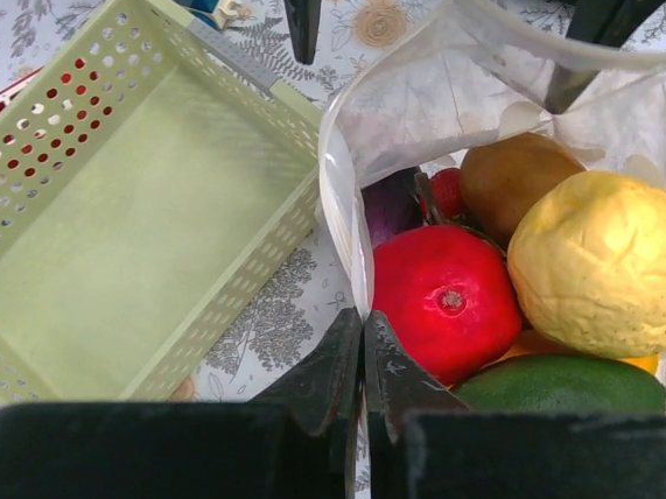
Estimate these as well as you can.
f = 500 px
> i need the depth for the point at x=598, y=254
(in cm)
16.6 cm
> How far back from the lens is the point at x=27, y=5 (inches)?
19.4 in
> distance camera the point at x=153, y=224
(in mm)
416 mm
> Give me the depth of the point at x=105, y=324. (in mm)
405 mm
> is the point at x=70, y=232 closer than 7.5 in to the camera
no
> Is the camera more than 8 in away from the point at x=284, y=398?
no
